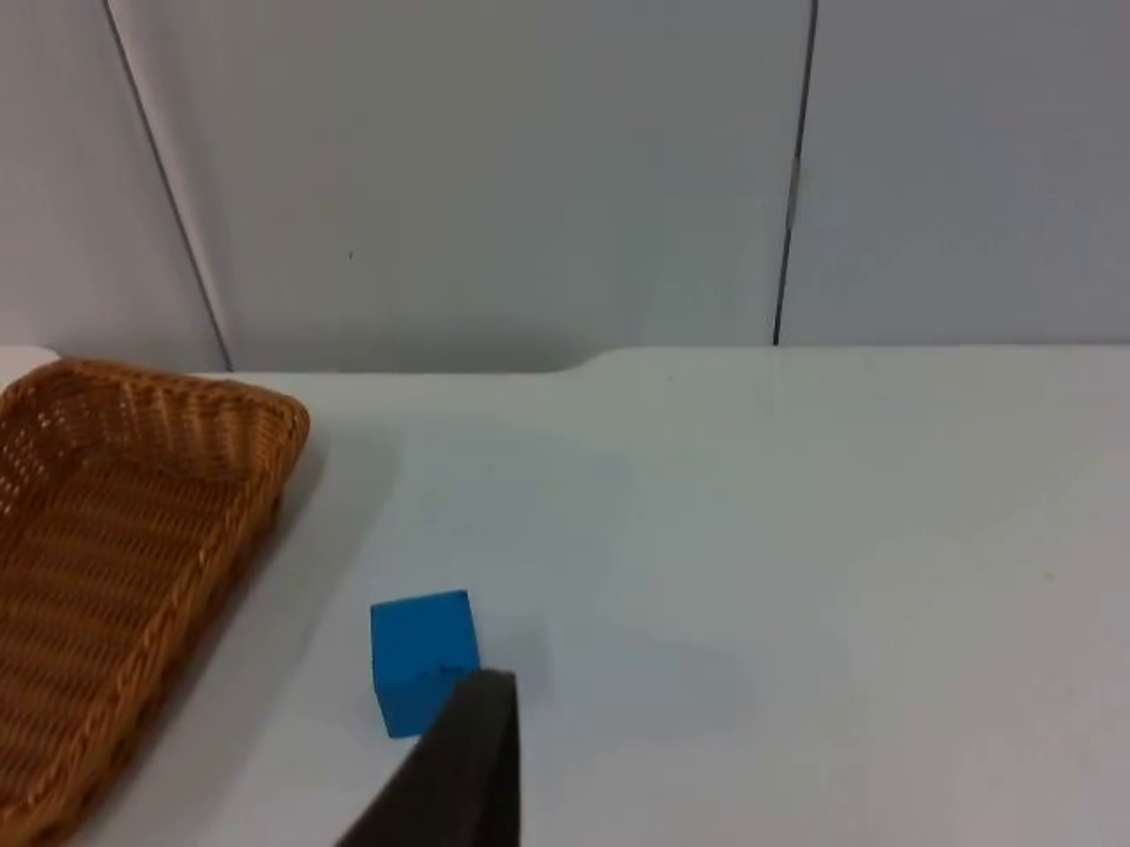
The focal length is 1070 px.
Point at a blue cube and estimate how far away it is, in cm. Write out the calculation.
Pixel: (426, 648)
Opposite edges: (374, 673), (476, 656)
Apparent span = √((476 − 374)² + (673 − 656)²) = 103 px
Physical span ≈ 4.9 cm
Distance = focal length × physical span ÷ apparent span = 1070 × 4.9 ÷ 103 = 50.9 cm
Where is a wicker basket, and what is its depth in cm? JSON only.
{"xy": [143, 477], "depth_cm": 67.1}
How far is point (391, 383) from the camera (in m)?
0.741
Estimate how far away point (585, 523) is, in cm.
63.8
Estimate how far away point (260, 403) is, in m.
0.635
